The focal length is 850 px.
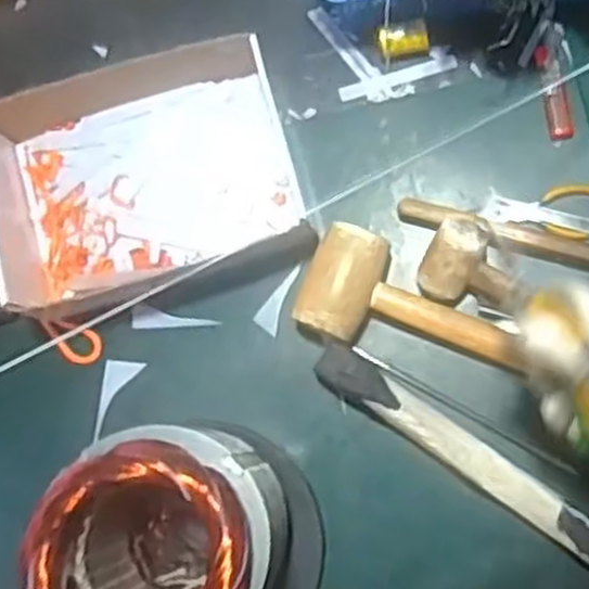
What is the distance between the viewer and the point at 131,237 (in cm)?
75.1

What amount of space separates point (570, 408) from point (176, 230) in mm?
370

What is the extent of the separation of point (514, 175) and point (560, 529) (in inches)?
11.64

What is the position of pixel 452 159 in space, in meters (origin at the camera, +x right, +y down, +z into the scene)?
(0.142, -0.120, 0.738)

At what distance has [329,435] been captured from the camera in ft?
2.40

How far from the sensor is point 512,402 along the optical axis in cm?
69.9

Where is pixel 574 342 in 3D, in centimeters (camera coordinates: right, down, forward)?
(16.1, 2.7, 47.6)

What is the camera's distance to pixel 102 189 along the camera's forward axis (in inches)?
29.82

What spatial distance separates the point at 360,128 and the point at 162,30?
22.0 centimetres

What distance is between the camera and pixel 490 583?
68.5 cm

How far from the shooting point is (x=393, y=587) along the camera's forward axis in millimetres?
699

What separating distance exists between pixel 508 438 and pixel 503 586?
0.11 meters

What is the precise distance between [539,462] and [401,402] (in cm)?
12.5

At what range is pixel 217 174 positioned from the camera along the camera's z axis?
0.75 m

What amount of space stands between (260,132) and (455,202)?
0.18 m

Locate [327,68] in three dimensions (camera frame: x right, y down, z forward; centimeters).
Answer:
(3.1, -20.9, 77.2)

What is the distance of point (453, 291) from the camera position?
0.69 metres

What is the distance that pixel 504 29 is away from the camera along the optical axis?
2.139ft
